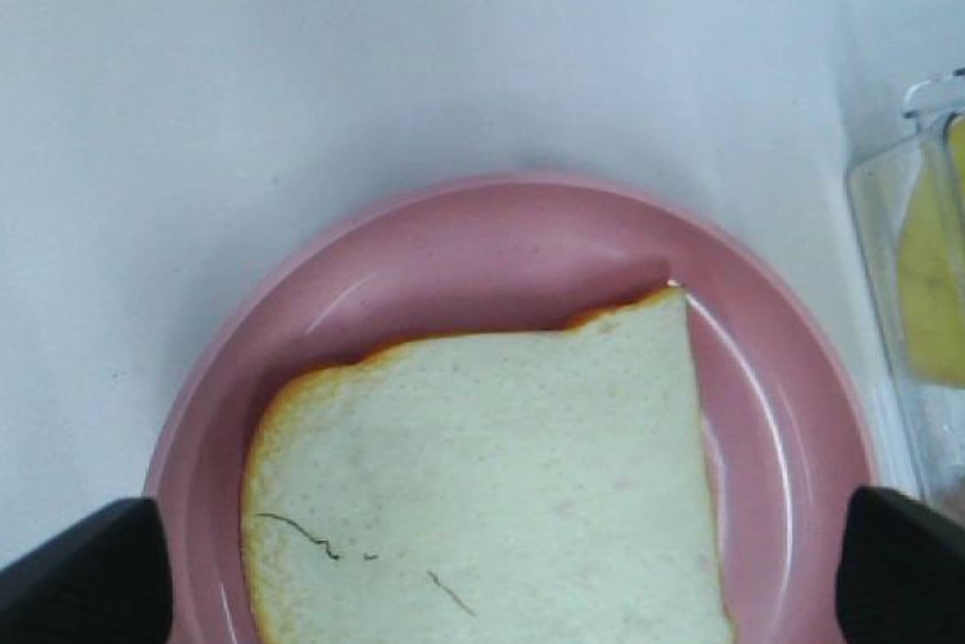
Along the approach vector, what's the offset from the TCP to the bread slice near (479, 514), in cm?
About 9.6 centimeters.
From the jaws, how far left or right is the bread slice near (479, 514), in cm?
0.5 centimeters left, approximately.
